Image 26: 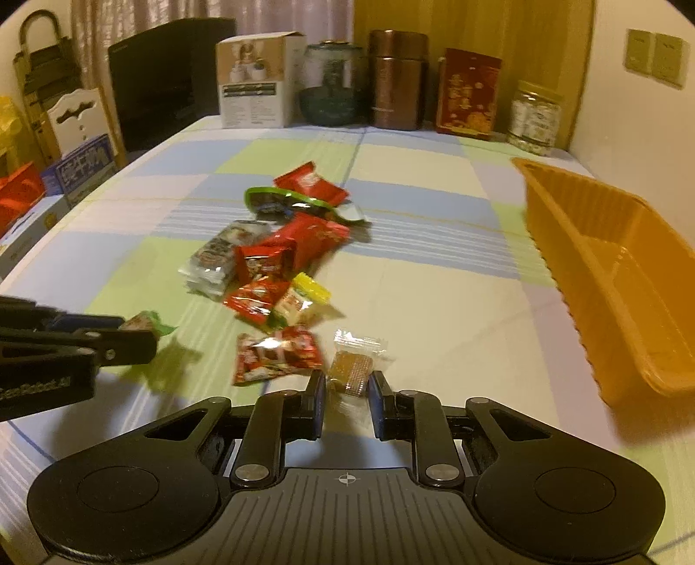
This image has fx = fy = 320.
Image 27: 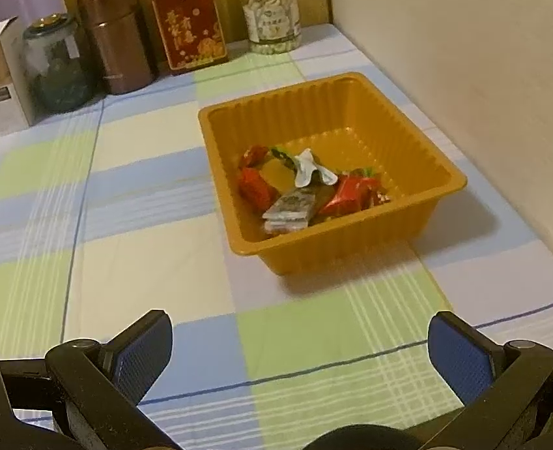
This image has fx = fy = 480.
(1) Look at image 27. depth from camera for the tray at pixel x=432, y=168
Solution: 44.5cm from the camera.
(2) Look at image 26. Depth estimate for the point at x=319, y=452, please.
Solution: The point at x=319, y=452 sits about 14.7cm away.
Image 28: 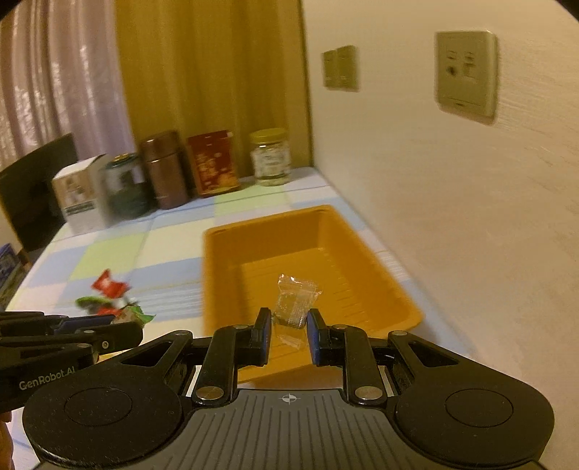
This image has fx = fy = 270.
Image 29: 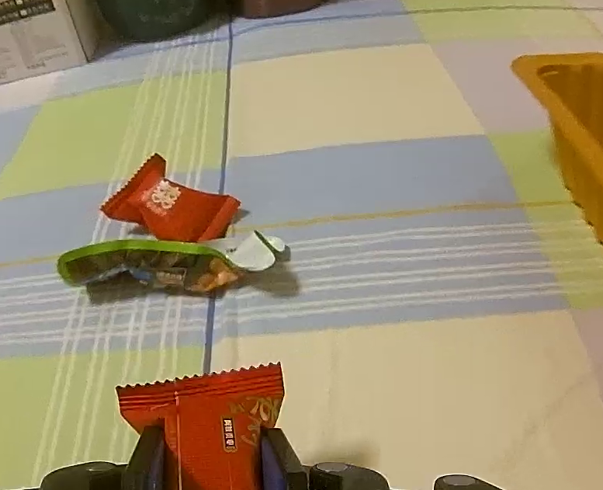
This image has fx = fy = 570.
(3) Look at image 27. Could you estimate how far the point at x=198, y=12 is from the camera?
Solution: Roughly 77.5cm from the viewpoint.
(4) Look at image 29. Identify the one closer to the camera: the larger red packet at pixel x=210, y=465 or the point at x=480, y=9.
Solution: Should be the larger red packet at pixel x=210, y=465.
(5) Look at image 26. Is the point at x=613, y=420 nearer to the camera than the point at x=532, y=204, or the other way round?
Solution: Going with the point at x=613, y=420.
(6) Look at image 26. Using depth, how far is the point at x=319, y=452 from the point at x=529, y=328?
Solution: Roughly 16.3cm in a straight line.
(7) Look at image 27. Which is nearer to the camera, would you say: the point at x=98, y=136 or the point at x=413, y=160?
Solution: That would be the point at x=413, y=160.
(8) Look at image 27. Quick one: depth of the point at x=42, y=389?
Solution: It's roughly 8.3cm from the lens.
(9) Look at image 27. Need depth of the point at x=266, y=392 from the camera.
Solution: I'd say 36.1cm.
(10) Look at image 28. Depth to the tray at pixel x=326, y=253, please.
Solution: Roughly 44.1cm from the viewpoint.
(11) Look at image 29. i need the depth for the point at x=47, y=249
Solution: The point at x=47, y=249 sits about 33.5cm away.
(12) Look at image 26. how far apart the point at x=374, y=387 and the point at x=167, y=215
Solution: 31.0cm
